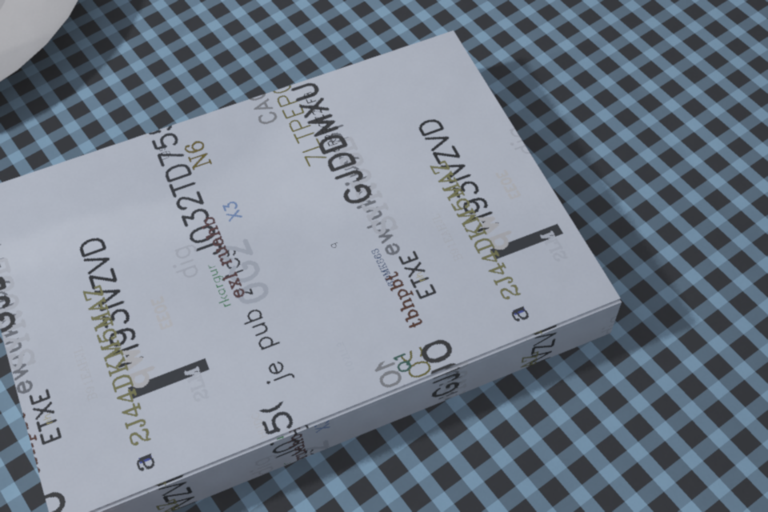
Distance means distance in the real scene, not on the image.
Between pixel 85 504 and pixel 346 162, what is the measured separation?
0.146 meters

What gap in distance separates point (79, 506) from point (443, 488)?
0.368ft

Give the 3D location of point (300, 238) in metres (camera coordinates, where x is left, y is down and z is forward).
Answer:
(0.029, -0.006, 0.363)

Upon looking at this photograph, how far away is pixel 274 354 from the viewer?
0.341 meters

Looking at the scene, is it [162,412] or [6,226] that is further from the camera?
[6,226]

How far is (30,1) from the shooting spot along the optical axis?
44.2 centimetres

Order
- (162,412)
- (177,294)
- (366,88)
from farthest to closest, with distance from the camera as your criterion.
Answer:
(366,88) → (177,294) → (162,412)

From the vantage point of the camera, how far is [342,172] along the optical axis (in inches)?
14.86

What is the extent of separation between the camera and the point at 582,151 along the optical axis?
408mm

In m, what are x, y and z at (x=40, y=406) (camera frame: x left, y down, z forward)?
(0.108, 0.047, 0.333)

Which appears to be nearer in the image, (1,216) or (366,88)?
(1,216)

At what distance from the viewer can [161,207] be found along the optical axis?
14.62 inches

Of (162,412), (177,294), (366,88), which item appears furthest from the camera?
(366,88)

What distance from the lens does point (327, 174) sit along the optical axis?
0.377 m

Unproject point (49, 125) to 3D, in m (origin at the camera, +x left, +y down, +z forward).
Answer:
(0.133, -0.052, 0.421)

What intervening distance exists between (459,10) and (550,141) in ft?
0.251

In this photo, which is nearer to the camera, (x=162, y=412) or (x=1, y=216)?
(x=162, y=412)

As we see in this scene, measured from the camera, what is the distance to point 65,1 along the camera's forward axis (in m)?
0.433

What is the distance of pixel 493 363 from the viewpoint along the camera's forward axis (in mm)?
347

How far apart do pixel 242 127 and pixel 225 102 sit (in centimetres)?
4.0

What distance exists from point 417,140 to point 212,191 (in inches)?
2.97

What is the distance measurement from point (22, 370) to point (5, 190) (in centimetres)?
7.3

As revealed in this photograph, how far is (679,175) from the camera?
0.401 m
